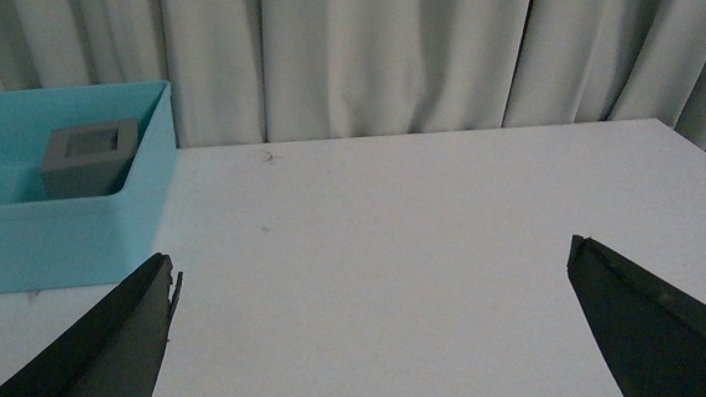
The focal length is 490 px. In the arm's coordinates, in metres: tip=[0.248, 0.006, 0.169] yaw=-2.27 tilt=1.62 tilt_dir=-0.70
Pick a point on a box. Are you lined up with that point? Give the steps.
Box: pixel (40, 240)
Spot straight below the gripper: below the image
Gap right in the image ≈ -0.242 m
Gap up in the image ≈ 0.247 m
Image right, in the arm's axes = (cos(yaw), sin(yaw)) = (cos(-2.27), sin(-2.27)) = (-0.644, -0.765)
Image up, in the arm's axes = (-sin(yaw), cos(yaw)) = (0.765, -0.644)
Move = gap right × image right + gap up × image up = -0.242 × (-0.644, -0.765) + 0.247 × (0.765, -0.644) = (0.345, 0.026) m
Target = tip + move = (0.248, 0.006) + (0.345, 0.026) = (0.593, 0.032) m
Distance to move = √(0.345² + 0.026²) = 0.346 m
Lined up (within 0.02 m)? 0.346 ≥ 0.02, so no
